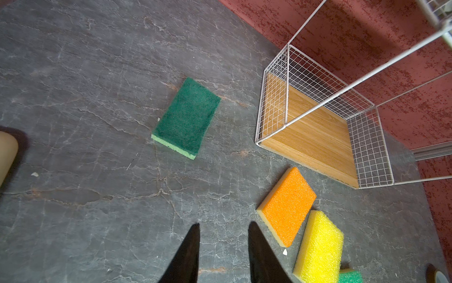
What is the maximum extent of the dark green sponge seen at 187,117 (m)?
0.117 meters
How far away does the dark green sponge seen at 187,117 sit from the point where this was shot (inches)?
9.8 inches
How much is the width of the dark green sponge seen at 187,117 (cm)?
6.6 centimeters
